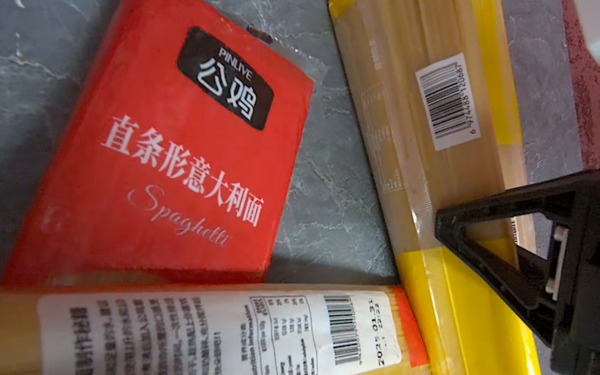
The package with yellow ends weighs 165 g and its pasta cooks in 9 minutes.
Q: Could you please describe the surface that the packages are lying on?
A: They are lying on a grey surface with a marbled, veined pattern.
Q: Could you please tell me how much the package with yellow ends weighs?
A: 165 g
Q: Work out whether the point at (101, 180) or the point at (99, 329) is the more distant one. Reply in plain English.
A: The point at (101, 180) is the farther one.
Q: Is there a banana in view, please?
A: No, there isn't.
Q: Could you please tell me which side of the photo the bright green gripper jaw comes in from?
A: The right side, but it's black.
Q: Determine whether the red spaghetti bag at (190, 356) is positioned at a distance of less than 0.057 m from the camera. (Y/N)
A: N
